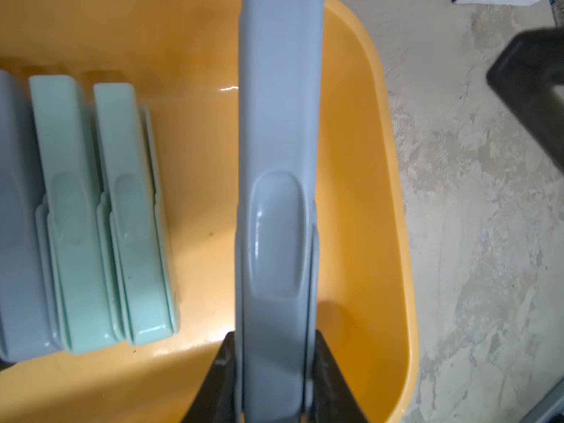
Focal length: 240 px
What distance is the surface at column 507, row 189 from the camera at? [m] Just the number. 0.270
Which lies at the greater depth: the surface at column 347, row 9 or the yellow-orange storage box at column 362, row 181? yellow-orange storage box at column 362, row 181
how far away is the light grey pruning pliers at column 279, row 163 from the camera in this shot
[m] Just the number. 0.063
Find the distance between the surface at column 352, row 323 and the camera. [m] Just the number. 0.195
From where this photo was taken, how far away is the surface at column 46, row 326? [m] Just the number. 0.121
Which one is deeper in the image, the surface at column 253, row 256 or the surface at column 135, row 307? surface at column 135, row 307
